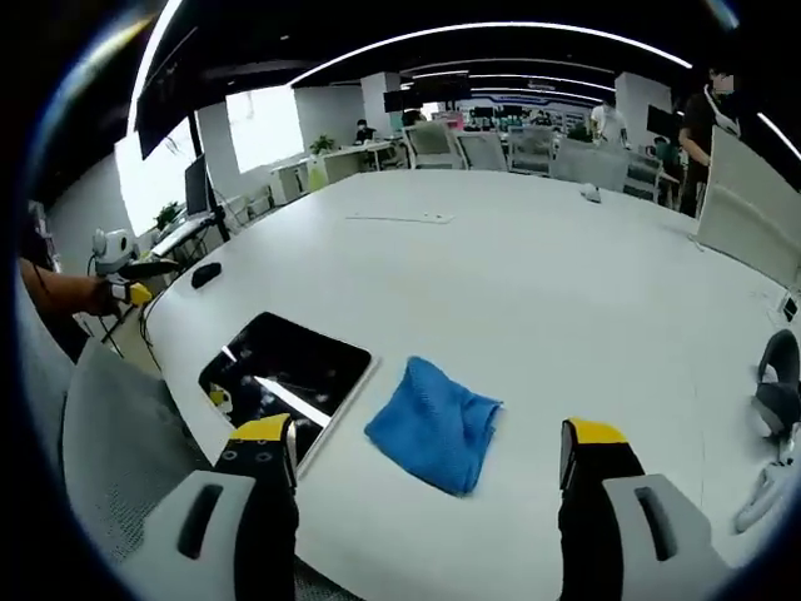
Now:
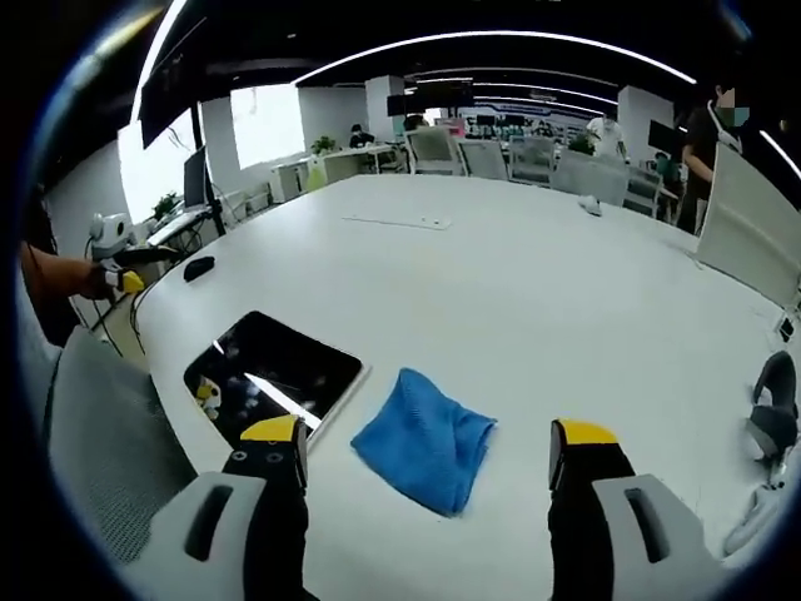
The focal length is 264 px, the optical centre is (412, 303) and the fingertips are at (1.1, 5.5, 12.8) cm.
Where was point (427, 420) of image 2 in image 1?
[436, 404]
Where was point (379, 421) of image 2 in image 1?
[390, 408]
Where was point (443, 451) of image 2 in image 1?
[452, 434]
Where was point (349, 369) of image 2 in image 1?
[360, 362]
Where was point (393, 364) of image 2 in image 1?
[402, 354]
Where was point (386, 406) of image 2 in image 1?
[396, 393]
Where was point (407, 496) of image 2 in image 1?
[419, 478]
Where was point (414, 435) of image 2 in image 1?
[424, 419]
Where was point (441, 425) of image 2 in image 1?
[449, 408]
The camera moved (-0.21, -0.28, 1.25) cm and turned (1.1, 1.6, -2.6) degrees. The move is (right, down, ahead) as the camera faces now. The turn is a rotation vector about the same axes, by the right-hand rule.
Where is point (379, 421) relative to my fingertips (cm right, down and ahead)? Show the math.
In image 1: (390, 408)
Lens distortion: small
Corrected for the turn = (390, 408) rotated by (-1.1, -1.6, 2.6) degrees = (377, 413)
Disparity in y = 413 - 421 = -8 px, too small to triangulate
Depth by eye ≈ 19.6 cm
Right of the camera ≈ -2.7 cm
Down from the camera ≈ 9.5 cm
From the fingertips = (right, down, depth) - fingertips = (-2.7, 9.5, 19.6) - (1.1, 5.5, 12.8) = (-3.8, 4.0, 6.8) cm
Would closing now pinch that exact spot? no
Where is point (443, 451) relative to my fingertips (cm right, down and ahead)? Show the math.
In image 1: (452, 434)
Lens distortion: too large to triangulate
Depth by eye ≈ 17.0 cm
Right of the camera ≈ 2.2 cm
Down from the camera ≈ 10.8 cm
From the fingertips = (right, down, depth) - fingertips = (2.2, 10.8, 17.0) - (1.1, 5.5, 12.8) = (1.1, 5.3, 4.2) cm
Would closing now pinch that exact spot? no
